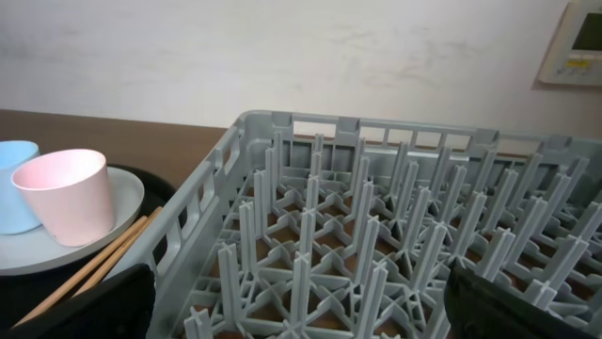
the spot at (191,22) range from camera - 55.1 cm.
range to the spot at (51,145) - 54.3 cm.
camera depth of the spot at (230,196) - 36.9 cm.
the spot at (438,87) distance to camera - 54.7 cm.
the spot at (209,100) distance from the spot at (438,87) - 43.9 cm.
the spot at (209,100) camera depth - 61.7 cm.
